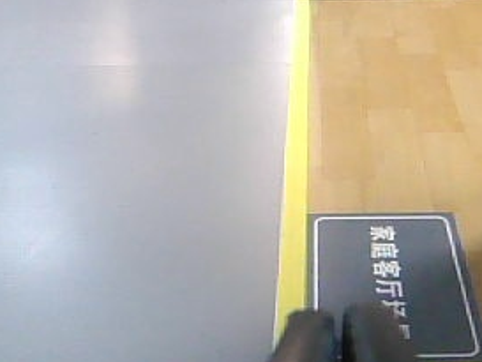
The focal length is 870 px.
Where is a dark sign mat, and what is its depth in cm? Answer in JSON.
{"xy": [392, 279], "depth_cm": 158.8}
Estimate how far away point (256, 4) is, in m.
2.836
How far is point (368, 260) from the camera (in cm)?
163.7
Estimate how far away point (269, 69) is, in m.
2.395
